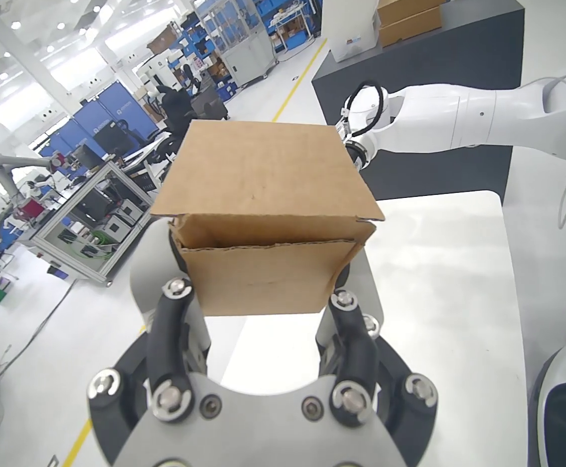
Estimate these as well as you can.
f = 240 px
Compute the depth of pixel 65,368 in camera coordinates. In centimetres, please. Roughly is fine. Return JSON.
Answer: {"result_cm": 197}
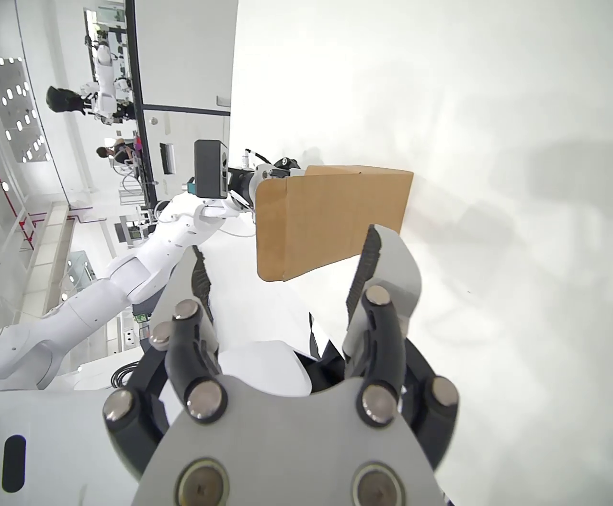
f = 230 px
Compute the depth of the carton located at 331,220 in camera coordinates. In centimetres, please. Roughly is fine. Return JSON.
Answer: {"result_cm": 19}
